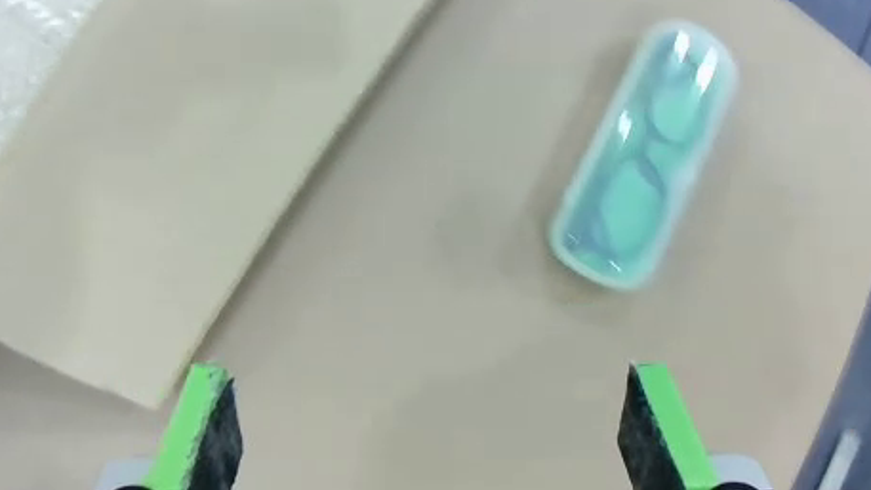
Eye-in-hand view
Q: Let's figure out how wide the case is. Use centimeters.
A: It measures about 6.3 cm.
